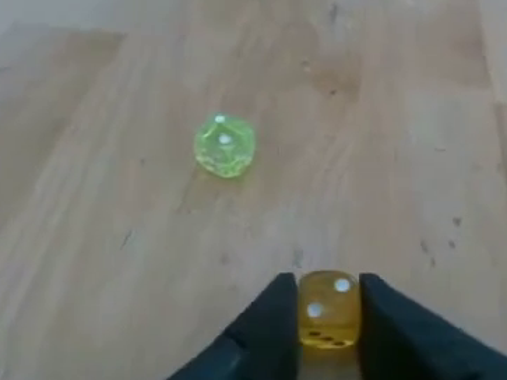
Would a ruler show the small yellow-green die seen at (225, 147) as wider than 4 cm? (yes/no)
no

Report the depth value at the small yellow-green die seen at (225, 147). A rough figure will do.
Measured from the camera, the small yellow-green die seen at (225, 147) is 11 cm away.

